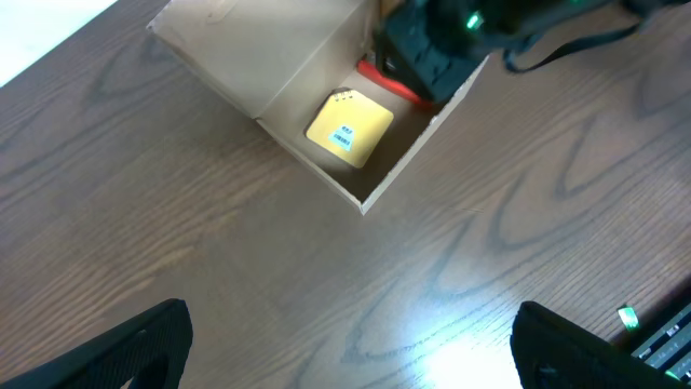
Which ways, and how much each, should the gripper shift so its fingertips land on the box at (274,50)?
left by 7.5 cm, up by 4.8 cm and forward by 31.4 cm
